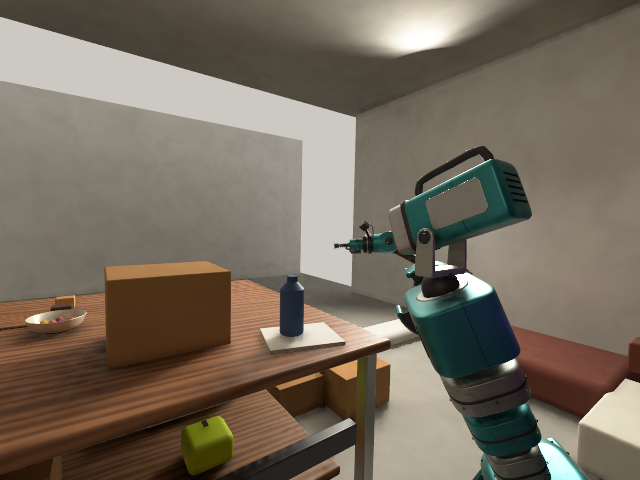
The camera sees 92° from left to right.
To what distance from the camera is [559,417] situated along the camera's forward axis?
211.4 cm

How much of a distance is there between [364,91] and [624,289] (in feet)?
12.602

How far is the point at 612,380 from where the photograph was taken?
6.845ft

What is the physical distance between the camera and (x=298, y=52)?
11.793 ft

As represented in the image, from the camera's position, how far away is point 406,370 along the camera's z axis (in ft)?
9.000

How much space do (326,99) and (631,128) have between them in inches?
144.78

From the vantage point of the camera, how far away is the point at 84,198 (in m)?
5.155

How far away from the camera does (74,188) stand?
507.2 centimetres

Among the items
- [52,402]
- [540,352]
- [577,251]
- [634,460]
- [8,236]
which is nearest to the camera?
[52,402]

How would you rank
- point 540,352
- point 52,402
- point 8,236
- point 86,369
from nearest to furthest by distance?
point 52,402 < point 86,369 < point 540,352 < point 8,236

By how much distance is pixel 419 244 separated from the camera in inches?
22.55

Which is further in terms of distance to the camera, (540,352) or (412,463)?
(540,352)

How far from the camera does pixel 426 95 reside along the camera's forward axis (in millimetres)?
4433

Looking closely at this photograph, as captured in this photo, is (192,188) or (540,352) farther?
(192,188)

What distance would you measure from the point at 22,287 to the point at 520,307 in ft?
22.843

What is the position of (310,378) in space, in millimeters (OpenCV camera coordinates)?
(-65, 952, 2133)

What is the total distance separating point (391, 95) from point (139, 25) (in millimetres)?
3337

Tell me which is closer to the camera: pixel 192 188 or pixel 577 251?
pixel 577 251

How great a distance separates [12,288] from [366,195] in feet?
18.872

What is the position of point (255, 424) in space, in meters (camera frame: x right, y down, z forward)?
(-0.316, 0.903, 1.518)

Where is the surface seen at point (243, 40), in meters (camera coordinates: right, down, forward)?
(-0.833, -2.173, 3.378)

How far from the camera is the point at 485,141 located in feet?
12.366

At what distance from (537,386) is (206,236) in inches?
226.62
